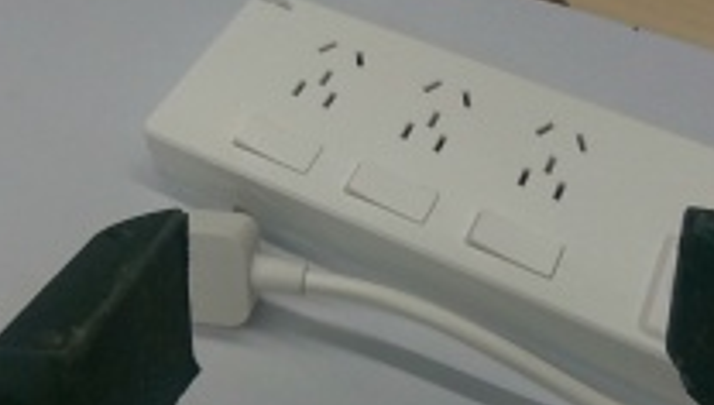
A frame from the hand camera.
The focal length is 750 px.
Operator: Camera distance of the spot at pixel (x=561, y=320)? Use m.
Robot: 0.229 m
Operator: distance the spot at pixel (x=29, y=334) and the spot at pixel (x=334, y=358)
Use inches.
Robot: 7.2 in
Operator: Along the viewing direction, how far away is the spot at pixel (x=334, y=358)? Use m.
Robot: 0.245 m
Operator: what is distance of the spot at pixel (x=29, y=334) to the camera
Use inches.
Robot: 2.7 in
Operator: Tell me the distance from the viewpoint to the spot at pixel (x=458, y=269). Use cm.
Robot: 23.7 cm
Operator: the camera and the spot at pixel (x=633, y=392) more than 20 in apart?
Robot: No
